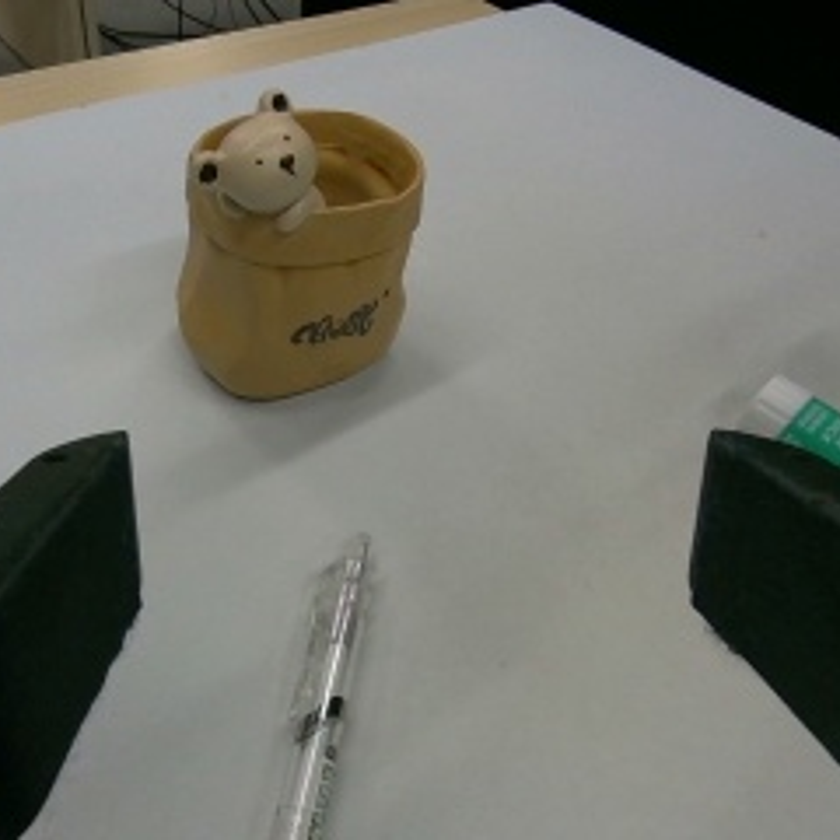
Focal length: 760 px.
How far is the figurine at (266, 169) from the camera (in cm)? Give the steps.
Actual span ≈ 3.1 cm
Opposite edges: (233, 130), (306, 216)
Apparent span = √((306 - 233)² + (216 - 130)²) = 113 px
Depth = focal length · actual span / apparent span = 760 · 3.1 / 113 = 20.8 cm
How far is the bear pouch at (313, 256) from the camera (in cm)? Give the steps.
Actual span ≈ 7.2 cm
Opposite edges: (189, 247), (402, 263)
Apparent span = √((402 - 189)² + (263 - 247)²) = 214 px
Depth = focal length · actual span / apparent span = 760 · 7.2 / 214 = 25.6 cm
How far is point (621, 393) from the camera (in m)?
0.303
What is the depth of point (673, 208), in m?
0.407
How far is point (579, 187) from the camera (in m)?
0.412
